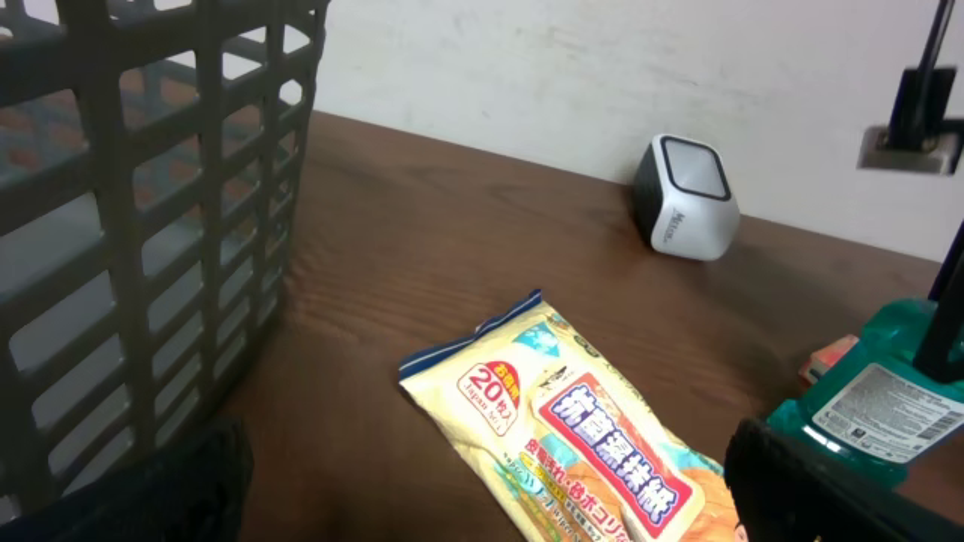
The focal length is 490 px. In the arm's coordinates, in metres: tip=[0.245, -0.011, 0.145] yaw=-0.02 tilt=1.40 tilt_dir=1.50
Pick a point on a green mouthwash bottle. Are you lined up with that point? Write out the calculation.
Green mouthwash bottle: pixel (878, 411)
Where the gripper would land if it went straight down: below the picture
Error right in the picture ≈ 0.251 m
Error up in the picture ≈ 0.117 m
Picture right, in the arm's axes = (cos(yaw), sin(yaw)) = (cos(-0.02), sin(-0.02)) = (1.000, -0.020)
Picture up, in the arm's axes = (-sin(yaw), cos(yaw)) = (0.020, 1.000)
Move = error right × picture right + error up × picture up = 0.251 × (1.000, -0.020) + 0.117 × (0.020, 1.000) = (0.253, 0.112) m
Target = tip + move = (0.245, -0.011) + (0.253, 0.112) = (0.498, 0.101) m
Distance to move = √(0.253² + 0.112²) = 0.277 m
Lined up (within 0.02 m)? 0.277 ≥ 0.02, so no
